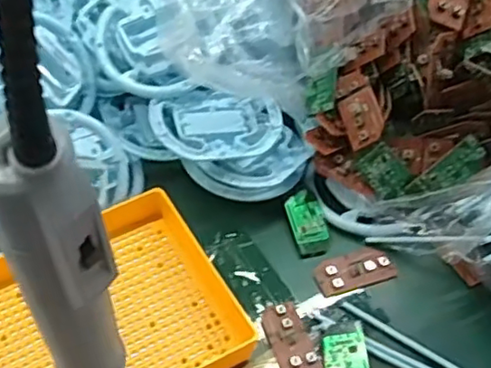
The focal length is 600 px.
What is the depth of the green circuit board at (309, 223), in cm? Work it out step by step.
Opposite edges: (296, 192), (319, 255)
Real span ~ 5.5 cm
Span in the image = sqrt((319 - 296)**2 + (255 - 192)**2) = 67 px
Depth = focal length * real span / span in the image = 600 * 5.5 / 67 = 49.3 cm
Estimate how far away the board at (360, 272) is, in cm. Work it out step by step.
Opposite edges: (316, 282), (391, 259)
Real span ~ 6.2 cm
Span in the image = sqrt((391 - 316)**2 + (282 - 259)**2) = 78 px
Depth = focal length * real span / span in the image = 600 * 6.2 / 78 = 47.7 cm
